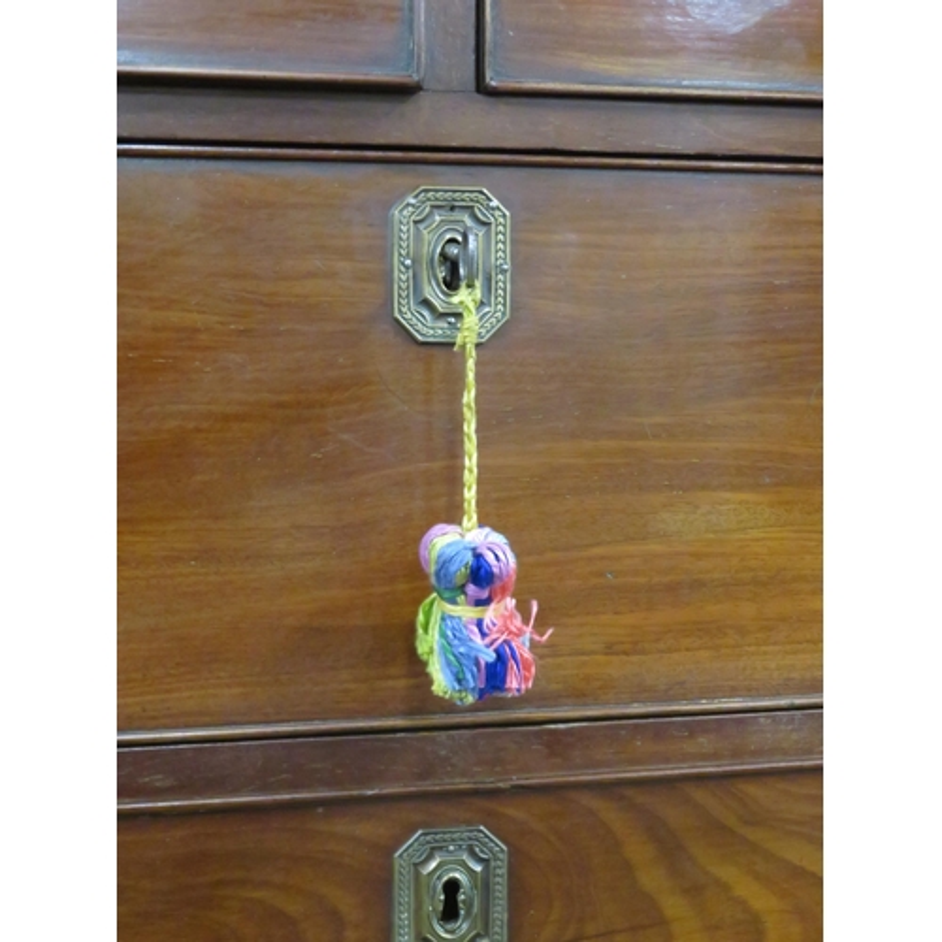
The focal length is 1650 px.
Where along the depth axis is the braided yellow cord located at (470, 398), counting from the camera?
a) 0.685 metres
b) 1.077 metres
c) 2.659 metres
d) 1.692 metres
a
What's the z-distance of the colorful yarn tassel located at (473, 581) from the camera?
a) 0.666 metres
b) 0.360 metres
a
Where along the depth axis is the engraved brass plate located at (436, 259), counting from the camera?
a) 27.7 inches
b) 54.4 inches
a
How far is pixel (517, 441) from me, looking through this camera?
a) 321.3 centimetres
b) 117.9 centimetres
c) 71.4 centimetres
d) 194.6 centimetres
c
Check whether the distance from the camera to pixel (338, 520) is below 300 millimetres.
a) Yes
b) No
b
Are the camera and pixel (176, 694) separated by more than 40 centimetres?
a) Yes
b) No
a
